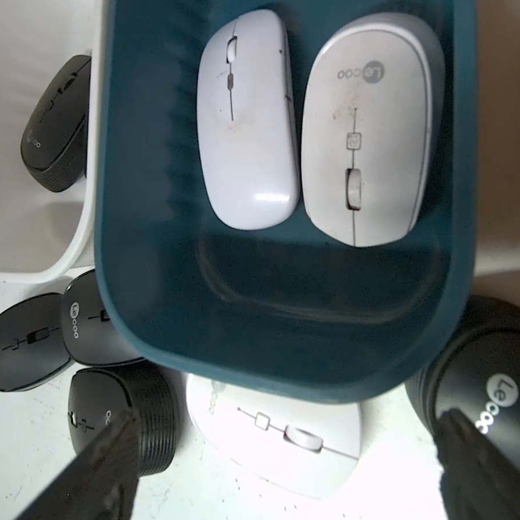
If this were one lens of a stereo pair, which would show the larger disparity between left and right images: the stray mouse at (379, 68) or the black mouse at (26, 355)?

the stray mouse

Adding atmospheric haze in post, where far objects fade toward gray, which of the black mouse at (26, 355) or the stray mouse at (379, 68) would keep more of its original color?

the stray mouse

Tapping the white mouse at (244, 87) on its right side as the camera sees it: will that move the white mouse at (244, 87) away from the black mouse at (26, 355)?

no

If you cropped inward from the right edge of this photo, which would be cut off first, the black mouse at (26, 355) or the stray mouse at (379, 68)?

the stray mouse

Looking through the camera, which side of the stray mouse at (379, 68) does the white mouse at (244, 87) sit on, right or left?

left

